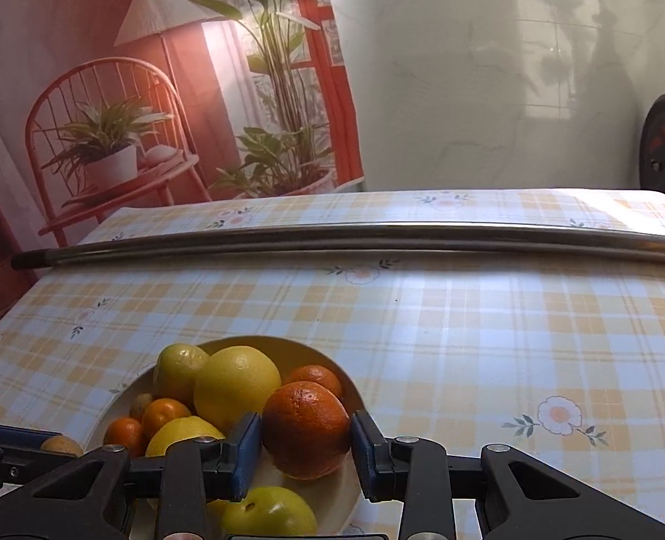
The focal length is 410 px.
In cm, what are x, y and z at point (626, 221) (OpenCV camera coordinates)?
(34.3, -6.8, 39.9)

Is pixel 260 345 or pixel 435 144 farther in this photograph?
pixel 435 144

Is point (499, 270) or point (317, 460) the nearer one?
point (317, 460)

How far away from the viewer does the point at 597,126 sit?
119.6 centimetres

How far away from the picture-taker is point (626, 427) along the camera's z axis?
0.678ft

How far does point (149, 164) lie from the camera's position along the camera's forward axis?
3.241 feet

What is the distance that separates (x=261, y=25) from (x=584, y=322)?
3.479 feet

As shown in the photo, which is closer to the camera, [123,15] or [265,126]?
[123,15]

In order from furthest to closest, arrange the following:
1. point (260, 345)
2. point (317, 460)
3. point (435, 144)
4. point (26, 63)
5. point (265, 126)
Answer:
1. point (435, 144)
2. point (265, 126)
3. point (26, 63)
4. point (260, 345)
5. point (317, 460)

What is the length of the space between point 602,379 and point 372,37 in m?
1.320

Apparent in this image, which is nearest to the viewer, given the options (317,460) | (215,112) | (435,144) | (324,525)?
(317,460)

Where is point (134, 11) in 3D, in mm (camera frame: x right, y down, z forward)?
(-462, -655, 796)

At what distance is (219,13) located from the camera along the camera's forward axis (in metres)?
0.913

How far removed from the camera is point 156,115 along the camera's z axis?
94.9 cm

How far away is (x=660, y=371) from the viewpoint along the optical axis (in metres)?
0.232

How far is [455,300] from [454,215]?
0.509 feet

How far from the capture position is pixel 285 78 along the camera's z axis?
1.083 m

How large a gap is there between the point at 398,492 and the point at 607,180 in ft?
5.293

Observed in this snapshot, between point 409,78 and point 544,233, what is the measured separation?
113.4cm

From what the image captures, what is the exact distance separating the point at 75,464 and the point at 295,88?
118.4 cm

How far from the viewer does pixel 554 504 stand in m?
0.059

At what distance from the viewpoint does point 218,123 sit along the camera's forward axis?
3.438ft

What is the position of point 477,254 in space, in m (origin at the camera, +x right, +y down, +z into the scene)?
(0.139, -0.018, 0.387)
